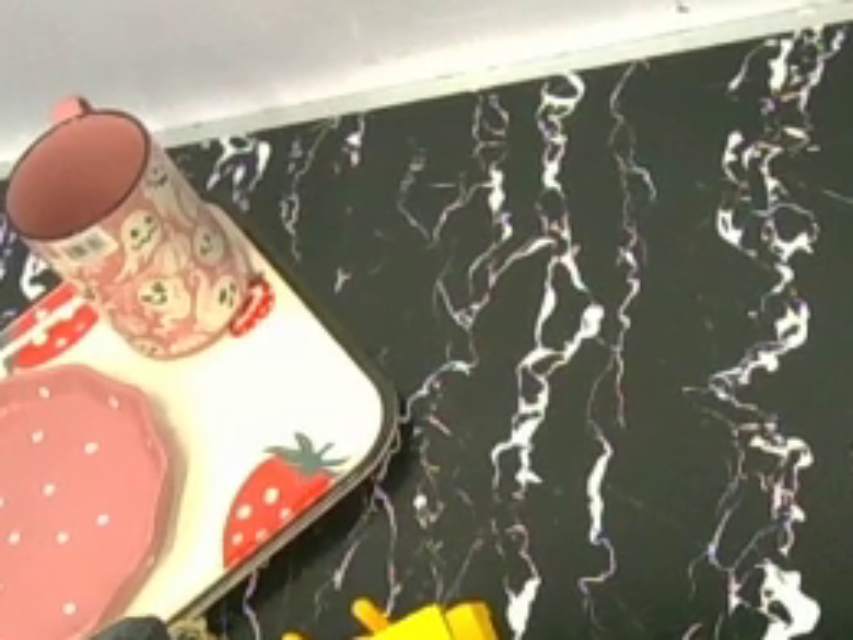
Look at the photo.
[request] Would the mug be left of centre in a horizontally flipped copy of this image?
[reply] no
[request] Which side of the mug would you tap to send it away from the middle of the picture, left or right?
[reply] right
